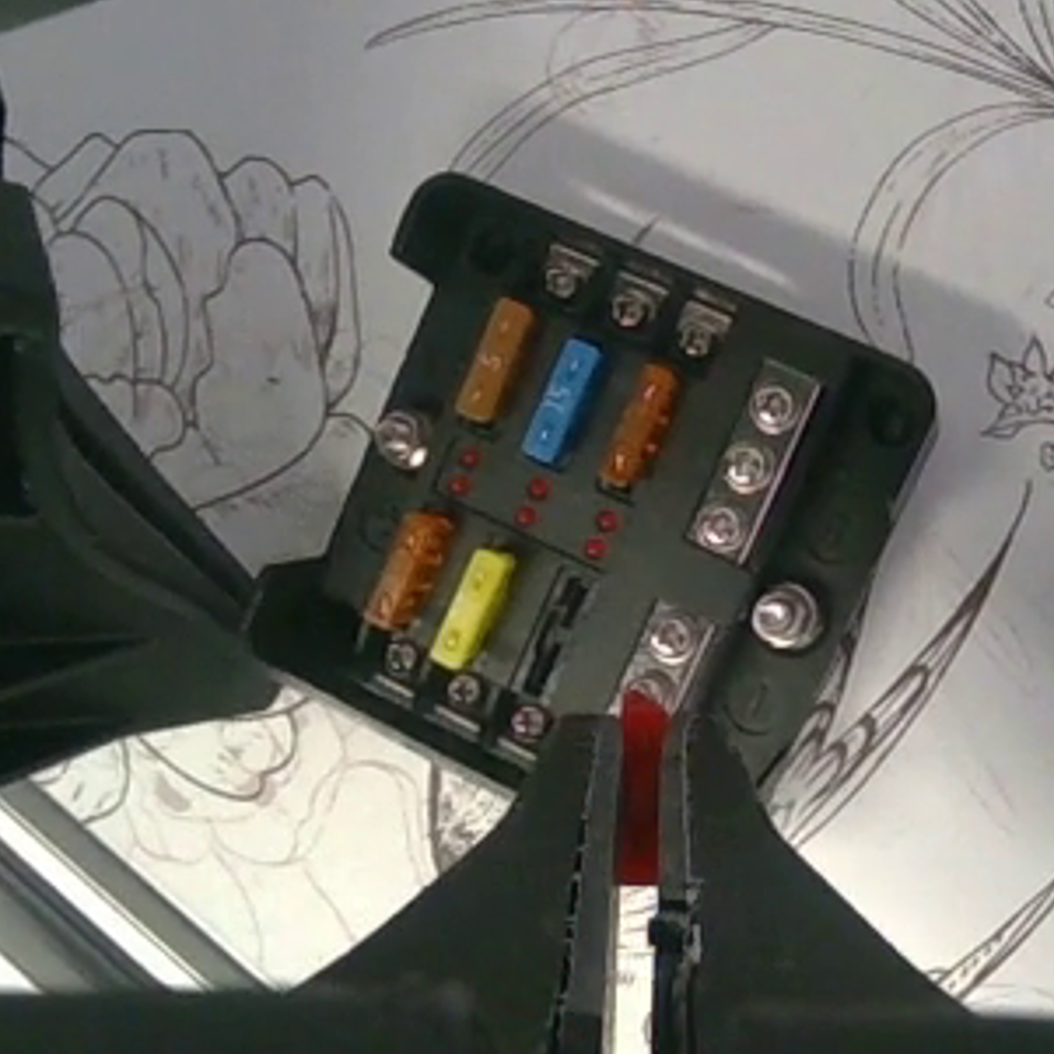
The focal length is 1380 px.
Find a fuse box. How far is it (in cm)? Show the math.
Position in the image: (632, 481)
Endpoints: (480, 772), (692, 272)
Size in pixels = sqrt((692 - 480)^2 + (772 - 272)^2) = 543 px
Actual size ≈ 8.5 cm
Distance from the camera = focal length * actual size / size in pixels = 1380 * 8.5 / 543 = 21.6 cm
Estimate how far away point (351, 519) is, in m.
0.227
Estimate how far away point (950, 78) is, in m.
0.227
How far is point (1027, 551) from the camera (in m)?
0.226
